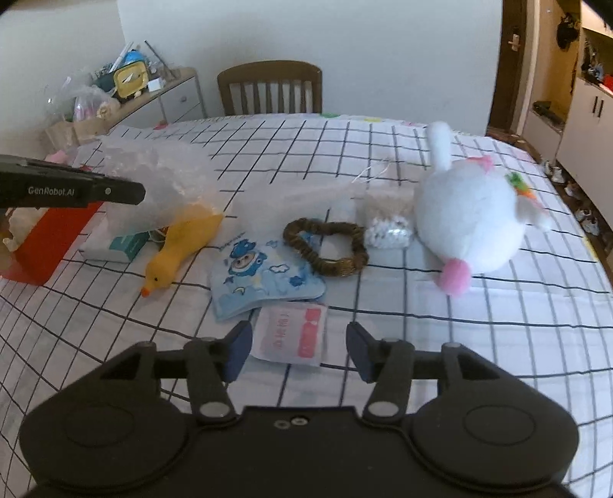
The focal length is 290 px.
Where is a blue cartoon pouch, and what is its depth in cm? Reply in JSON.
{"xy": [264, 280], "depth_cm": 22.5}
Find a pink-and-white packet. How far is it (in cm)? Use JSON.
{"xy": [291, 335], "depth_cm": 19.5}
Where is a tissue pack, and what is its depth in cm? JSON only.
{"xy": [119, 245], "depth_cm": 25.7}
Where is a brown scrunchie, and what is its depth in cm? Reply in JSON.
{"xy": [326, 245], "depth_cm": 26.1}
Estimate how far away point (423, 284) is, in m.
0.223
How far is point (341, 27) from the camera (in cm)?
81.0
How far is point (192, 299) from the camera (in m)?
0.231
